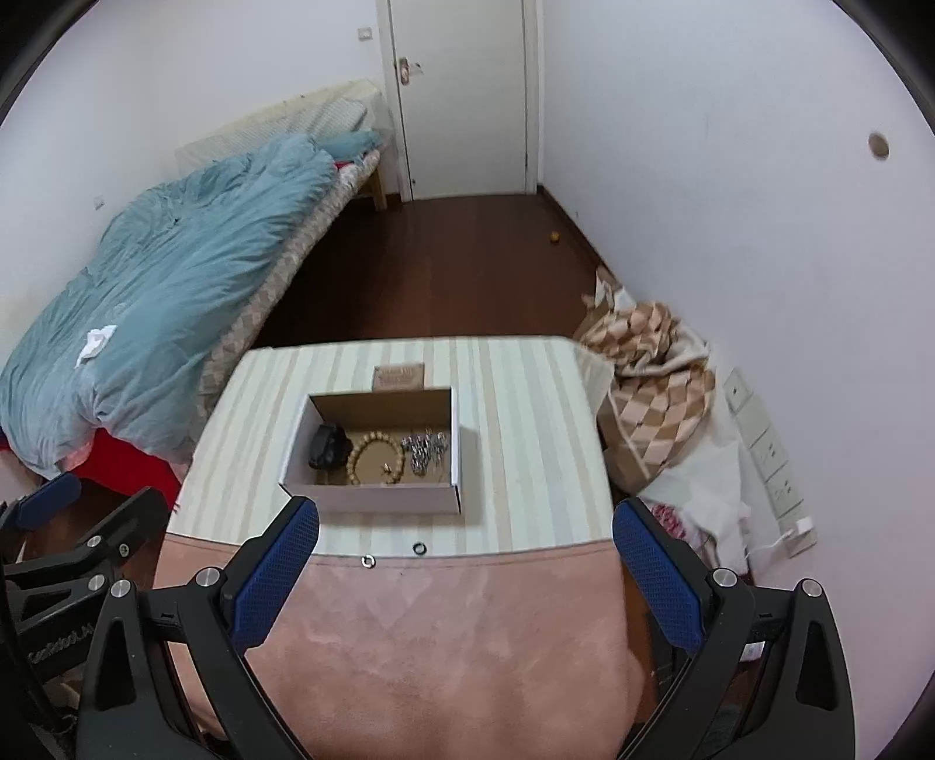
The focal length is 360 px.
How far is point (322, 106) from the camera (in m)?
1.51
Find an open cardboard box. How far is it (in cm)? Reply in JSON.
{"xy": [374, 499], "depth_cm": 34.2}
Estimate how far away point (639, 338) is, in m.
0.79
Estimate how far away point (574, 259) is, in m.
1.58
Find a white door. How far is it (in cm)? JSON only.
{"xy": [461, 94], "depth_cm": 163.9}
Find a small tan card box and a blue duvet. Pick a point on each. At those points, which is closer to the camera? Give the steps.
Small tan card box: pixel (399, 376), depth ≈ 50.7 cm
Blue duvet: pixel (175, 263), depth ≈ 62.4 cm
Depths: 50.7 < 62.4
Closer to the camera: small tan card box
